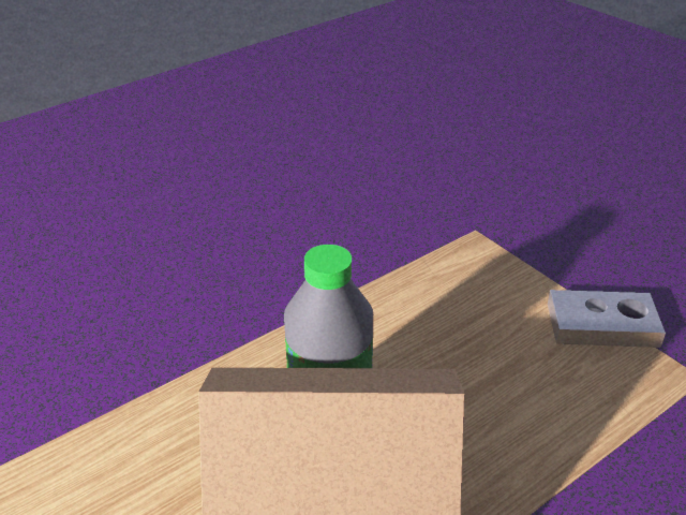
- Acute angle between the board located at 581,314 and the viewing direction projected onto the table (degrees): 87 deg
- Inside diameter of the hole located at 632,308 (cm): 2.5 cm
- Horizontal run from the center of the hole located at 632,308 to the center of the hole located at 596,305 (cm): 3.0 cm
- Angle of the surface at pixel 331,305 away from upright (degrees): 29 deg
